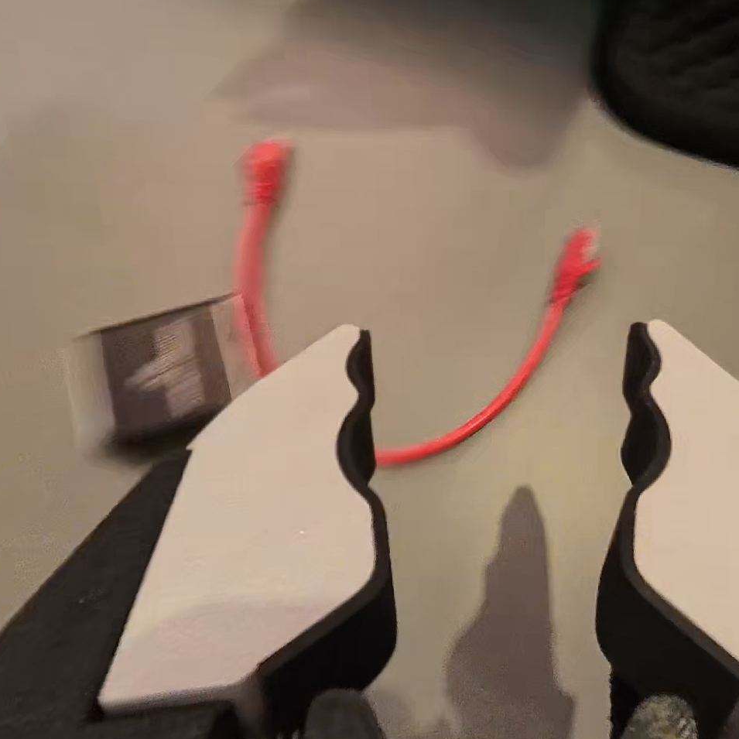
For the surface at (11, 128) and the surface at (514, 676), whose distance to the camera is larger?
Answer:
surface at (11, 128)
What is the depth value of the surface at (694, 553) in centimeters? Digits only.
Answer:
6.9
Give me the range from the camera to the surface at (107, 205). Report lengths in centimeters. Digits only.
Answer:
31.6
